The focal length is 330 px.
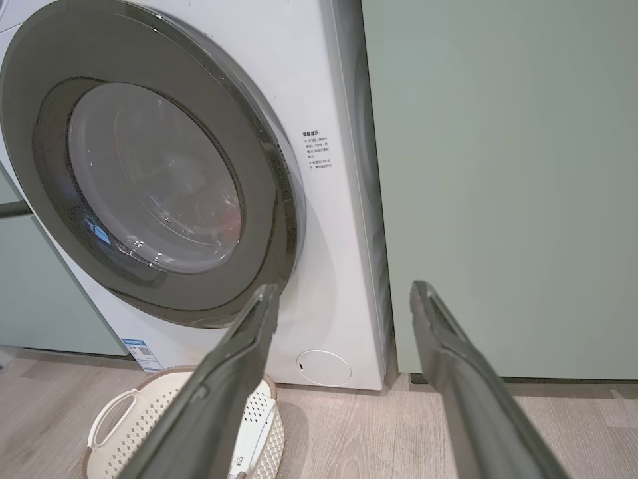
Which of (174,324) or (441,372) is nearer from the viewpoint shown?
(441,372)

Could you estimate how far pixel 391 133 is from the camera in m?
0.375

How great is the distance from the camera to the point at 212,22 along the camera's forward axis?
362 millimetres

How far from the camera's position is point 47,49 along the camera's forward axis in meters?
0.415

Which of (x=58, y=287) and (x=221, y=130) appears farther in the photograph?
(x=58, y=287)

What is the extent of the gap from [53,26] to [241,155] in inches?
10.84

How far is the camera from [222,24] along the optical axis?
36.0 centimetres

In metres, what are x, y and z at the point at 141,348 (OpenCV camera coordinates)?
(-0.403, 0.249, 0.760)

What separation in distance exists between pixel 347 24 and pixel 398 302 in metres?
0.383

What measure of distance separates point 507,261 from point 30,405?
1187mm

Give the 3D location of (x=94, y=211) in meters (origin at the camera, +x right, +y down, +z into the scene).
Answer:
(-0.381, -0.048, 0.570)

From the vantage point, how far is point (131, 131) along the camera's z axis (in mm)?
486

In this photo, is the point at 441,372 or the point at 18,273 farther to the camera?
the point at 18,273

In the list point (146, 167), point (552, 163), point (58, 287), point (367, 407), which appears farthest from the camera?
point (58, 287)

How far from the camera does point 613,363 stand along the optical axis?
475 mm

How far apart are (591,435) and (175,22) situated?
2.812ft

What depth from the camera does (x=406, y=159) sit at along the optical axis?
0.387 m

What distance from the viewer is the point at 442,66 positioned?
32.8cm

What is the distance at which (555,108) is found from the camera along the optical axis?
12.68 inches

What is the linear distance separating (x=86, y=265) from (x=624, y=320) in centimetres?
87.6

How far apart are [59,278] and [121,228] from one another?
0.797 feet

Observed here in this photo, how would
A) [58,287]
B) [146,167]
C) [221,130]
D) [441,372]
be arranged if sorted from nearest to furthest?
[441,372], [221,130], [146,167], [58,287]

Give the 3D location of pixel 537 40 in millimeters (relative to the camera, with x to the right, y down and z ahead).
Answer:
(215, -196, 297)
